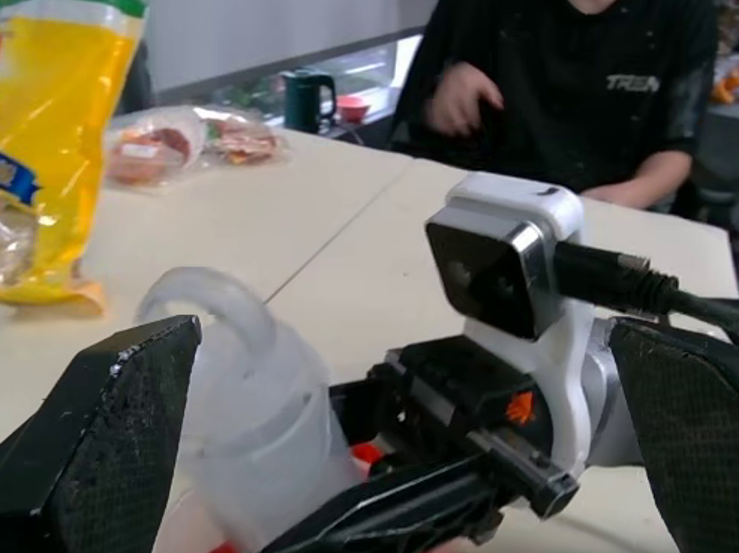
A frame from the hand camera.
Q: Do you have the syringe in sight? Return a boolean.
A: false
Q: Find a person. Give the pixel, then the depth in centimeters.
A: column 588, row 50, 94.5 centimetres
